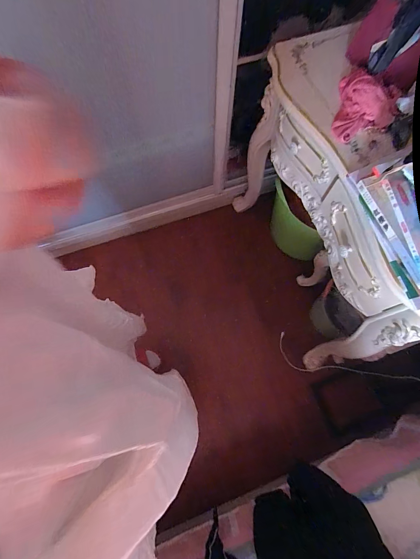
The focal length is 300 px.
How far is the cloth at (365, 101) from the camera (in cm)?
64.0
